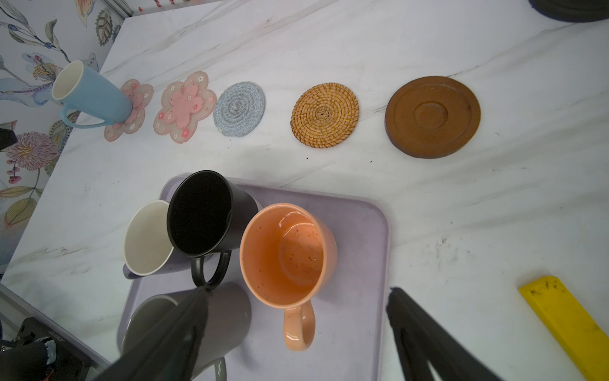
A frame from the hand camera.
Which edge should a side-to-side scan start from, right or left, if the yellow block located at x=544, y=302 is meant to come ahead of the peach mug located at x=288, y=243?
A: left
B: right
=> B
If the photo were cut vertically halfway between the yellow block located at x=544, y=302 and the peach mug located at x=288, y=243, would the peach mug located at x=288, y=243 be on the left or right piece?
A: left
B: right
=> A
